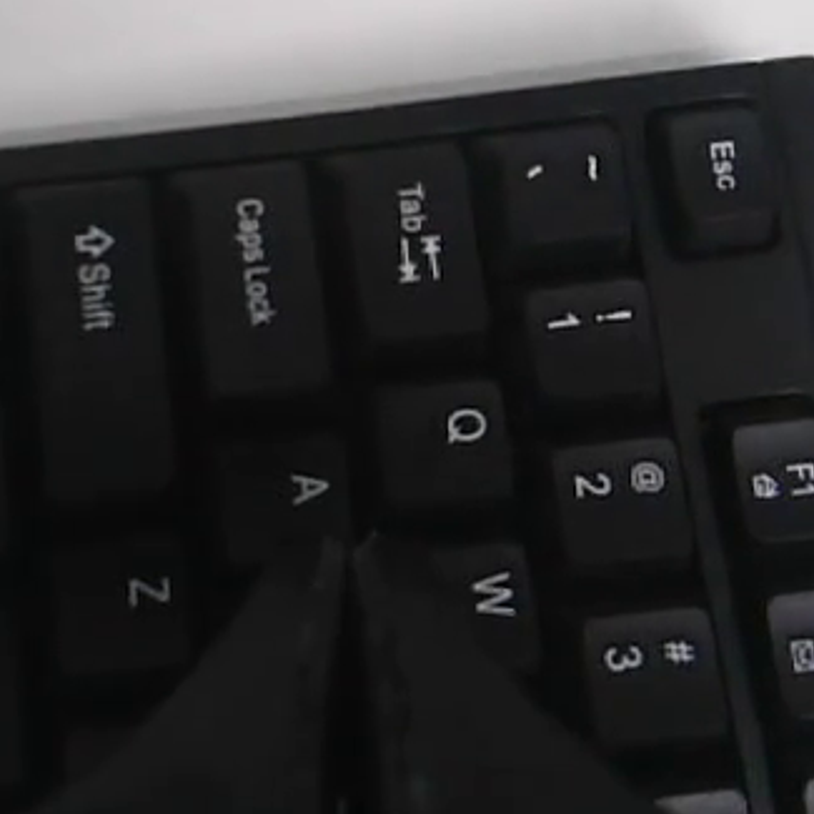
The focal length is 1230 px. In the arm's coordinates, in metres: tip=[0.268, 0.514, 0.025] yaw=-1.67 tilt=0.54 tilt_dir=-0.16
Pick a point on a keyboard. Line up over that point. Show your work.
Keyboard: at (569, 334)
Spot straight below the gripper: (326, 665)
Error right in the image ≈ 0.026 m
Error up in the image ≈ 0.039 m
Image right, in the arm's axes = (cos(yaw), sin(yaw)) = (cos(-1.67), sin(-1.67)) = (-0.099, -0.995)
Image up, in the arm's axes = (-sin(yaw), cos(yaw)) = (0.995, -0.099)
Move = error right · image right + error up · image up = 0.026 · (-0.099, -0.995) + 0.039 · (0.995, -0.099) = (0.036, -0.030) m
New position = tip + move = (0.268, 0.514) + (0.036, -0.030) = (0.304, 0.484) m
Distance to move = √(0.036² + (-0.030)²) = 0.047 m
Lined up before the move (within 0.02 m)? 0.047 ≥ 0.02, so no
